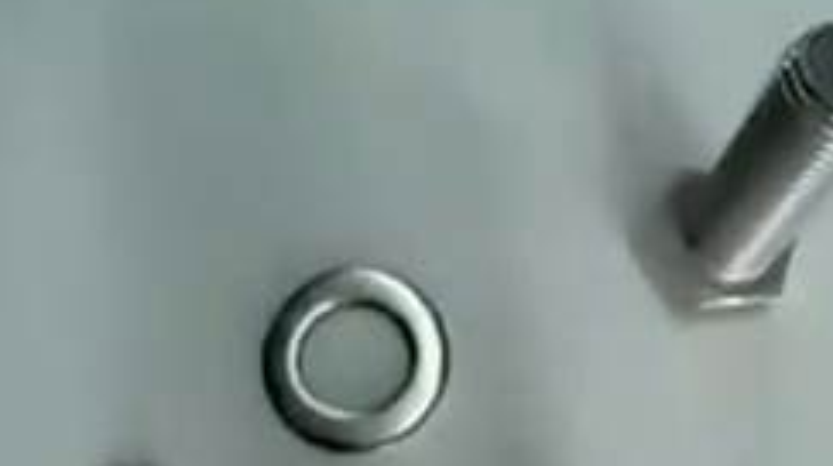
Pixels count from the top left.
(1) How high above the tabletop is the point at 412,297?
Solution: 0 millimeters
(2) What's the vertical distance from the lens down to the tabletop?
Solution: 134 millimeters
